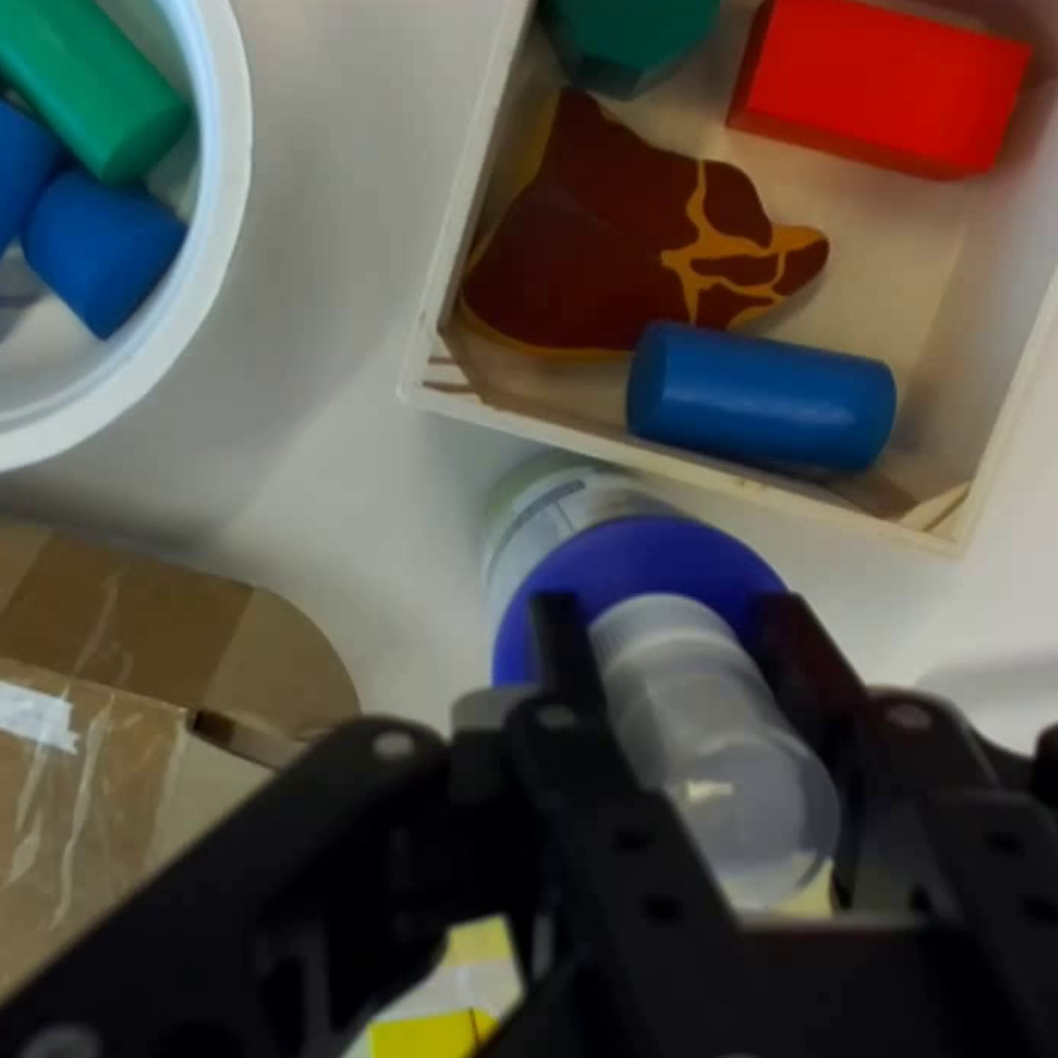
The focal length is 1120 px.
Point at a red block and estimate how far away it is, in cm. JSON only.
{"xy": [874, 84], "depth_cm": 25.8}
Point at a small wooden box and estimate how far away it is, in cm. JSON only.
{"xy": [956, 252], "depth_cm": 29.5}
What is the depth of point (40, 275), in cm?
28.8
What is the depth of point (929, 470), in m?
0.270
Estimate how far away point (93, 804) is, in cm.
26.8
